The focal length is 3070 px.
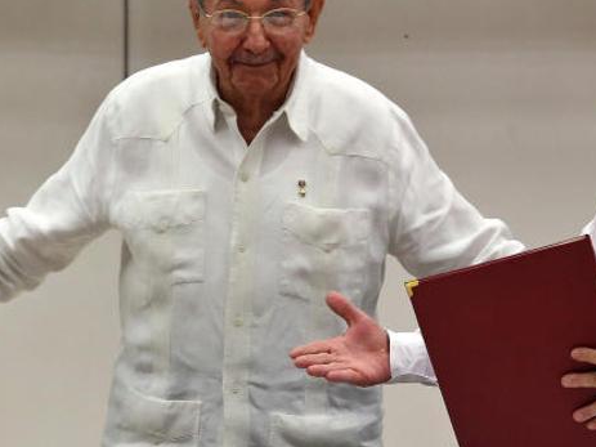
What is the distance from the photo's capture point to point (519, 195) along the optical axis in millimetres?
7574

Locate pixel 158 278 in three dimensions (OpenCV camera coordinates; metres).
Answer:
(-0.23, 0.09, 5.05)

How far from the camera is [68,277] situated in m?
7.58

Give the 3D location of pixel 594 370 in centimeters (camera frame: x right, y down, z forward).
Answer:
(41, 20, 424)

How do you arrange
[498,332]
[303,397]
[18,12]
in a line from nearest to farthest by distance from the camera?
[498,332], [303,397], [18,12]

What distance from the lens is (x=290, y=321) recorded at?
5.01m

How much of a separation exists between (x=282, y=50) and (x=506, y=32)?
2518mm

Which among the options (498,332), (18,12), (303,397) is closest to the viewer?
(498,332)

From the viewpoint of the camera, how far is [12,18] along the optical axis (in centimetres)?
740

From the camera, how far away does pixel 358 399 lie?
508cm

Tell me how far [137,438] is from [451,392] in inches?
34.5

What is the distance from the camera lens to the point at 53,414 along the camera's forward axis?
764 cm

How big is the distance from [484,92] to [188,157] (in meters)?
2.42

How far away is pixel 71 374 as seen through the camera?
763cm

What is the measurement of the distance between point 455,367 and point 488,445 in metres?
0.13

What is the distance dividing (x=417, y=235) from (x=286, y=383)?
0.39 metres

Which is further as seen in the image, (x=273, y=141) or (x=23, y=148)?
(x=23, y=148)

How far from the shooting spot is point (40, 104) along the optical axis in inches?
294

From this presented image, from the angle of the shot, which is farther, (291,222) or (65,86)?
(65,86)

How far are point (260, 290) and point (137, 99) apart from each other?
1.56 ft

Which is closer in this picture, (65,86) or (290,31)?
(290,31)

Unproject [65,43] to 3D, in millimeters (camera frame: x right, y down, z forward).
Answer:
(-564, -437, 7430)

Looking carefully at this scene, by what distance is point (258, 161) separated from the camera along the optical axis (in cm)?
506
